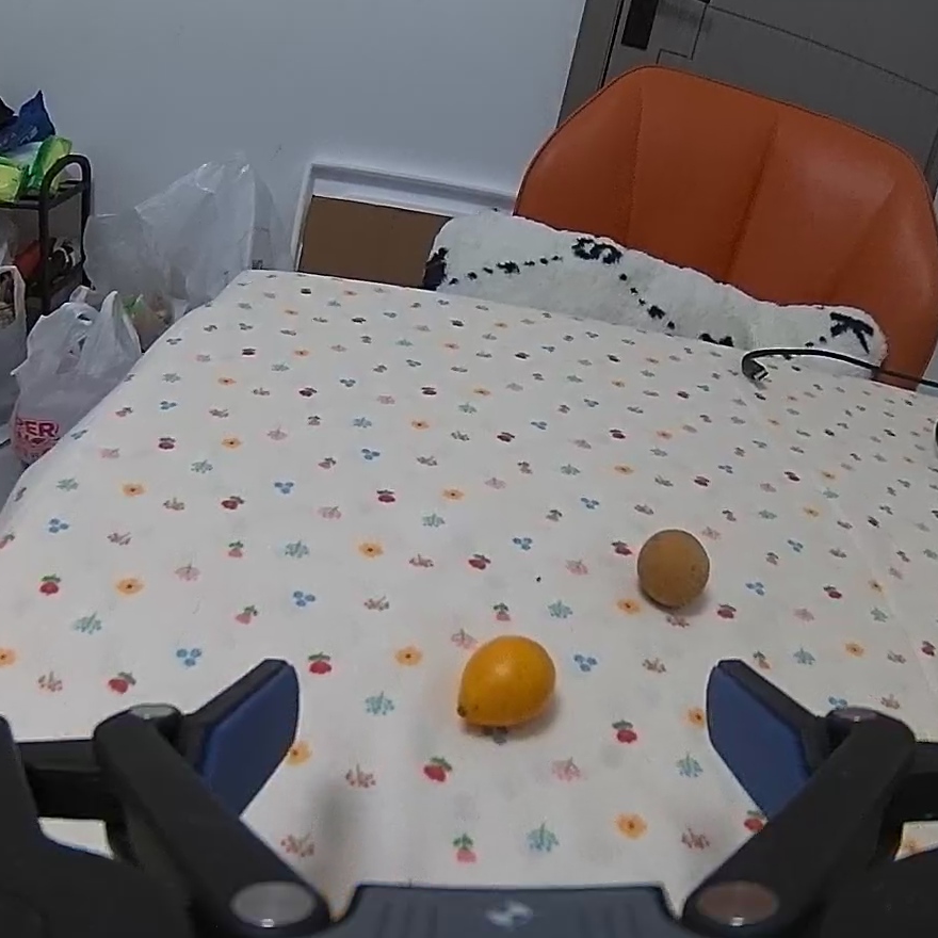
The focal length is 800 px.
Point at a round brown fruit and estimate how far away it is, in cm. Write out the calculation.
Location: (672, 567)
Edge pixels: (673, 529), (673, 612)
Size in the image = 612 − 529 = 83 px
True size ≈ 2.9 cm
Depth = focal length × true size / size in the image = 800 × 2.9 / 83 = 28.0 cm
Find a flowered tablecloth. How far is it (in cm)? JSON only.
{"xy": [408, 454], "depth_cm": 31.6}
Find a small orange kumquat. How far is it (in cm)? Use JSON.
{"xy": [506, 682], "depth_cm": 20.6}
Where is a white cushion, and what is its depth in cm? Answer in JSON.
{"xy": [645, 284], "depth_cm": 76.7}
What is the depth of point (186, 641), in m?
0.212
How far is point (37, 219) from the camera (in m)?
1.398
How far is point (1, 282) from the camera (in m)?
1.255
